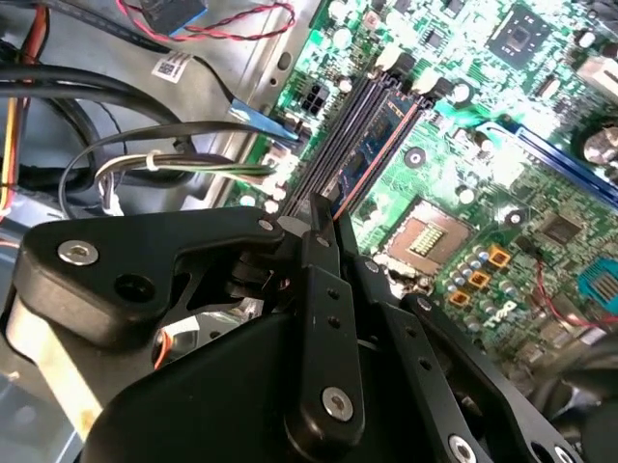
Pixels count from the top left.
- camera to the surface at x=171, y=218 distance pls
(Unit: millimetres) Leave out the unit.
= 92
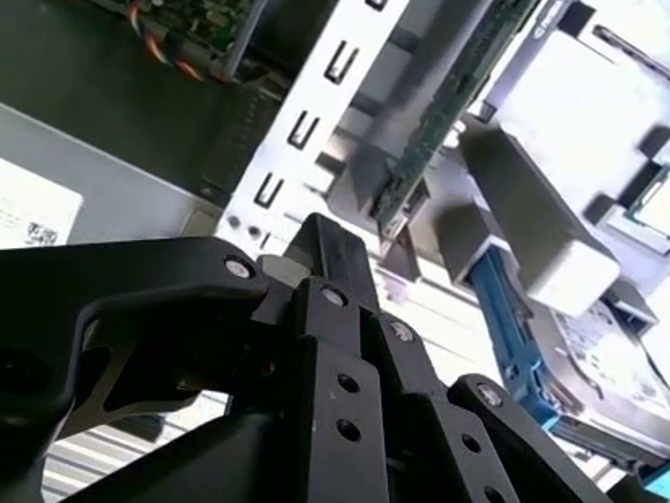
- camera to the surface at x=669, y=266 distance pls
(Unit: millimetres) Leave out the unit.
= 409
